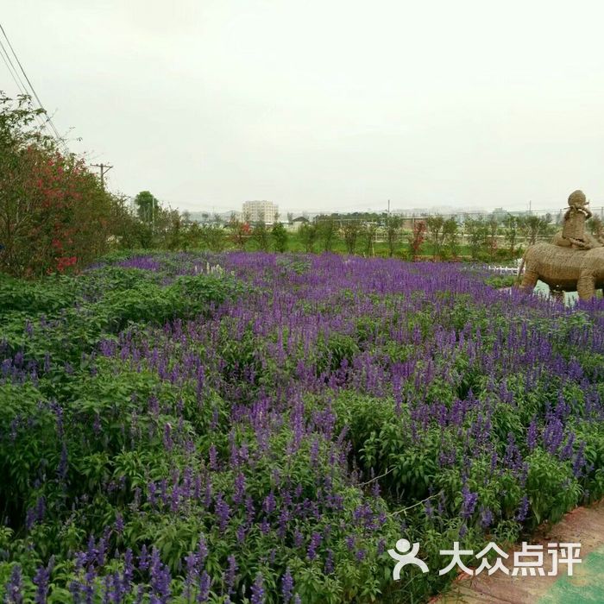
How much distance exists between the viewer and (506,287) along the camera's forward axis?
13.6 metres

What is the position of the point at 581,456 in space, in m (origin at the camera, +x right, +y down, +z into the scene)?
(1.80, 0.99, 3.81)

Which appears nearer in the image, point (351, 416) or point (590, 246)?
point (351, 416)

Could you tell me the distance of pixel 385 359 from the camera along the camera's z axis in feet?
17.3

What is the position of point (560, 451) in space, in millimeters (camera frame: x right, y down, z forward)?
(1682, 974, 3838)

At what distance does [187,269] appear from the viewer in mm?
11617

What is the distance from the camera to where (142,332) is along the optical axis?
5.48m

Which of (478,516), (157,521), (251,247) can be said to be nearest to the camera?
(157,521)

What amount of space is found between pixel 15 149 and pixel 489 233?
19726mm

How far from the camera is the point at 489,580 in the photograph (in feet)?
9.79

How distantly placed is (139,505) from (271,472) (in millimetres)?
686

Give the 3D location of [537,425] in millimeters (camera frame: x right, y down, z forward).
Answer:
(1785, 940, 4477)

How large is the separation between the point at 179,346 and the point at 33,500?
2.30 meters

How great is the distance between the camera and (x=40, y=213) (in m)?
10.7

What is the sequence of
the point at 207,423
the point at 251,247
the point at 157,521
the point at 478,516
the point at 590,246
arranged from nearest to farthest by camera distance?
the point at 157,521 → the point at 478,516 → the point at 207,423 → the point at 590,246 → the point at 251,247

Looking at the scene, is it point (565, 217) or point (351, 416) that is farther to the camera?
point (565, 217)

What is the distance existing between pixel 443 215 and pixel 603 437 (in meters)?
26.6

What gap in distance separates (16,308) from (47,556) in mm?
3972

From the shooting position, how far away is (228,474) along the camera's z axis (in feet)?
10.2

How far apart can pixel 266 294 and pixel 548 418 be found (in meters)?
4.66

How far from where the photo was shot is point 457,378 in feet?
16.0

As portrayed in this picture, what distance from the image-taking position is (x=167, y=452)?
3.21 metres

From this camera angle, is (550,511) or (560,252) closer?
(550,511)
